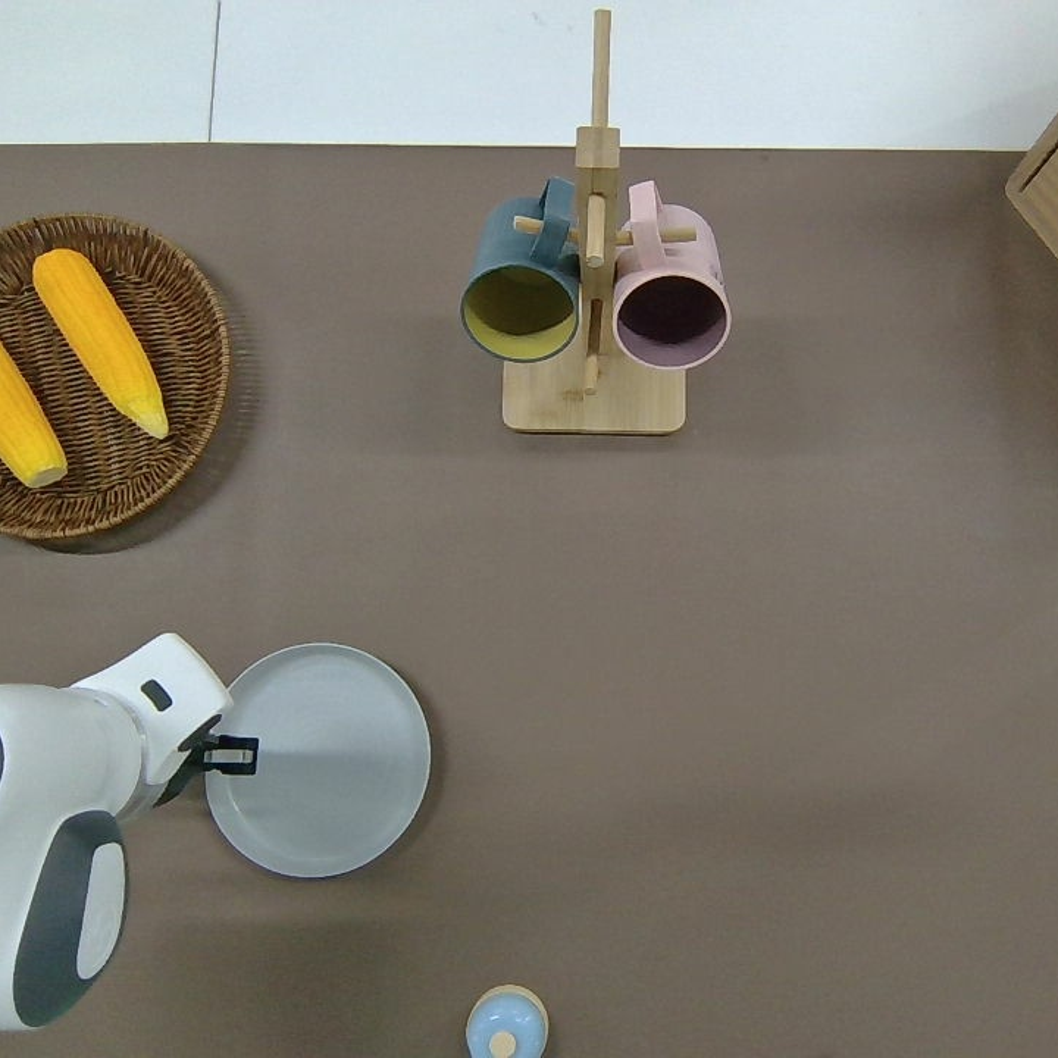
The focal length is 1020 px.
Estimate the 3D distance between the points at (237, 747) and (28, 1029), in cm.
25.7
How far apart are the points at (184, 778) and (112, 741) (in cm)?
11.5
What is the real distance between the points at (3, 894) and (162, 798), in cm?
18.4
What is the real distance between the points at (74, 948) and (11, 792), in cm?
9.0
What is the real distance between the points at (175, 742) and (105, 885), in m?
0.103
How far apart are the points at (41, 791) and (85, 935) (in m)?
0.083
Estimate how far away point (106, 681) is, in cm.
63.0
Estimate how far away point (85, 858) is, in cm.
52.9
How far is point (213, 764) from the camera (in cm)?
72.6
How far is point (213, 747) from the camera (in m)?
0.726
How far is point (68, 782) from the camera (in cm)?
53.2
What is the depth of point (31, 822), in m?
0.507
